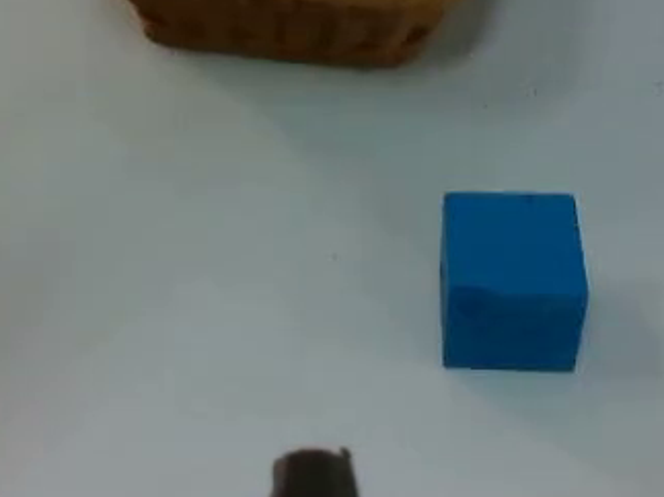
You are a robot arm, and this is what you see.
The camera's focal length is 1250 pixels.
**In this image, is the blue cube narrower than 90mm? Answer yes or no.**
Yes.

